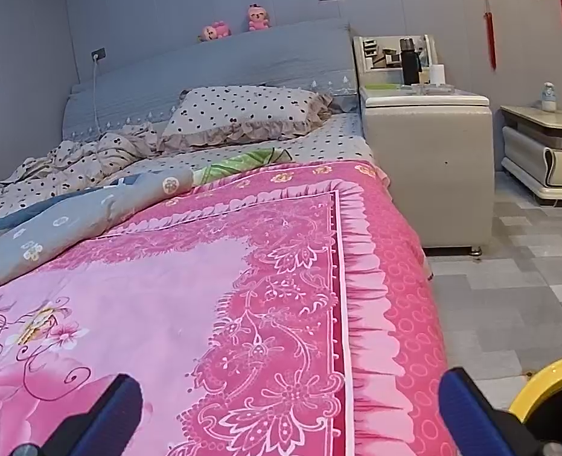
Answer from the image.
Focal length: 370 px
Point (21, 397) has a depth from the camera of 11 inches.
Checking point (25, 338) against point (47, 451), the farther from the camera turns out to be point (25, 338).
Point (20, 307) sits 19 inches from the camera.
Between point (255, 139) and point (228, 262), the nearer to the camera turns out to be point (228, 262).
